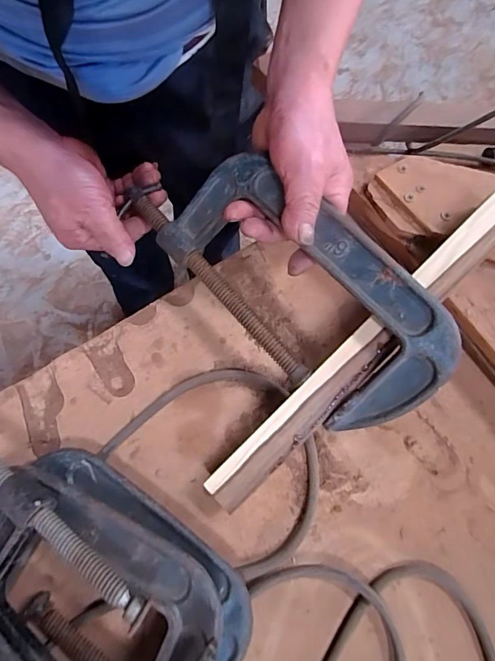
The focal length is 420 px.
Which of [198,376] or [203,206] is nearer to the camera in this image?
[203,206]

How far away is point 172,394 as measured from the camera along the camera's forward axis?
0.37 metres

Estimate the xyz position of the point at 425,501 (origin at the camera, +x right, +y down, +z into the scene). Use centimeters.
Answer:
(14.5, 13.8, 35.9)

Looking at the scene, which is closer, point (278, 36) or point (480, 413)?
point (278, 36)

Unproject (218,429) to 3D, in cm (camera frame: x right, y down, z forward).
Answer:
(-2.5, 8.2, 36.8)

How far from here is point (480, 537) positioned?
0.35 meters

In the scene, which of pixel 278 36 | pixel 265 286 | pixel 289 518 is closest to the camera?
pixel 278 36

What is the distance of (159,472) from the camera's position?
0.36 meters

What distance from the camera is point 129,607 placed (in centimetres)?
27.0

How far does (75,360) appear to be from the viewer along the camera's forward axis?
379 millimetres

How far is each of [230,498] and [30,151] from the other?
1.003ft

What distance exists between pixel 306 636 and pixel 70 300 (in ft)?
3.41

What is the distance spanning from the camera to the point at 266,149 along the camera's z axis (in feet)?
1.06

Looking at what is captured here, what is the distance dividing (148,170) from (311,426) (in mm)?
264

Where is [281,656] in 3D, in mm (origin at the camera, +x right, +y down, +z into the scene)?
(24, 236, 329)

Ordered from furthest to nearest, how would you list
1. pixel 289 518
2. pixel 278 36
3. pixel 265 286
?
pixel 265 286 → pixel 289 518 → pixel 278 36

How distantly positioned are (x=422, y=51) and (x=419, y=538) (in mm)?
1644

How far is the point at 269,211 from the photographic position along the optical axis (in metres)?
0.33

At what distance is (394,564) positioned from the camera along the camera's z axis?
34.5cm

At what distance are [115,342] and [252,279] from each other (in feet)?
0.46

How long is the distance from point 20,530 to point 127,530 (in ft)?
0.23

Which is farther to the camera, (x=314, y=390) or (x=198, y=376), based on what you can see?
(x=198, y=376)

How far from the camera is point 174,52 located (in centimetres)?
35.5
